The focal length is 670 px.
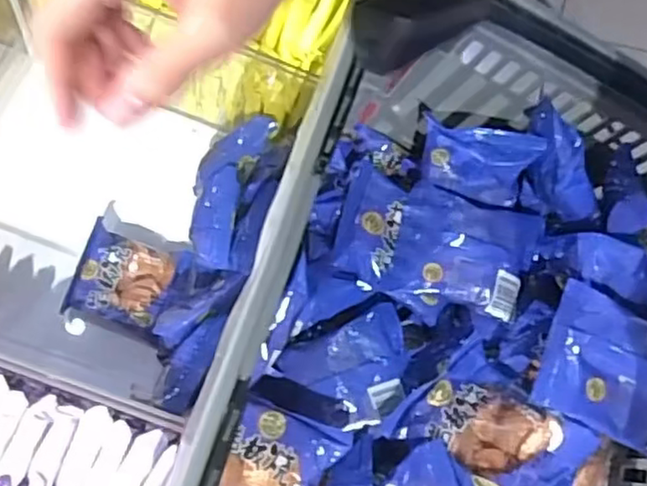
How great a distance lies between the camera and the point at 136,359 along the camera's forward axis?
1.999 ft

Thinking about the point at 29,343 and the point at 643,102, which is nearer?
the point at 643,102

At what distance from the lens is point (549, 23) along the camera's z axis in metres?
0.438

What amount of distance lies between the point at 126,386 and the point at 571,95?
0.438 meters

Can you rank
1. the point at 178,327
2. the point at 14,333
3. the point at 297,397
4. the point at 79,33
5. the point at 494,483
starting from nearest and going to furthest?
the point at 79,33, the point at 494,483, the point at 297,397, the point at 178,327, the point at 14,333

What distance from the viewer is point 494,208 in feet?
1.640

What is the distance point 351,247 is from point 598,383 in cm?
18.4

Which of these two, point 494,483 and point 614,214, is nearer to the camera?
point 494,483

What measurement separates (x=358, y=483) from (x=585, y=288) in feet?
0.636

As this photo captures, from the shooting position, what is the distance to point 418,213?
19.44 inches

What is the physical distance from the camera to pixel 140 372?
605mm

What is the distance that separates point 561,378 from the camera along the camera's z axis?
0.406 metres

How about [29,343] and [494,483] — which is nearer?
[494,483]

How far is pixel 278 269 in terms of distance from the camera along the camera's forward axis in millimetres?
357

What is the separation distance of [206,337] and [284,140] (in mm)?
200

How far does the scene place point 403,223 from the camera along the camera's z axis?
0.493m

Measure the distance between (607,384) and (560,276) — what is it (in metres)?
0.095

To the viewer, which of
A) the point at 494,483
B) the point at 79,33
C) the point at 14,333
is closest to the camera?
the point at 79,33

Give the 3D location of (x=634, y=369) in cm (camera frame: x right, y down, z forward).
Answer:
(19.1, 7.8, 41.1)

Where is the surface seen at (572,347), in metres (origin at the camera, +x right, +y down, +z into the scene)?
(0.155, 0.065, 0.416)

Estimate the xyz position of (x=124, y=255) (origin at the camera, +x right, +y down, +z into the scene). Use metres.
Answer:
(-0.178, 0.011, 0.599)

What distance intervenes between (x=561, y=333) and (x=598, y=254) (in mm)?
66

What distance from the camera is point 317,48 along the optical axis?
0.551 metres
